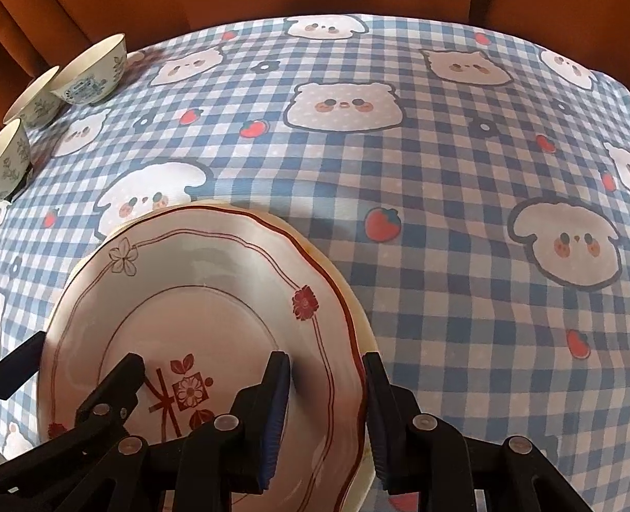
Q: is point <392, 104> further away than 20 inches from cam
Return a boolean.
A: False
Q: What's nearer the camera in this picture, point <584, 239> or point <100, 228>?
A: Point <584, 239>
Q: distance from point <584, 239> to point <392, 104> (inches)? A rough figure will do.
A: Around 8 inches
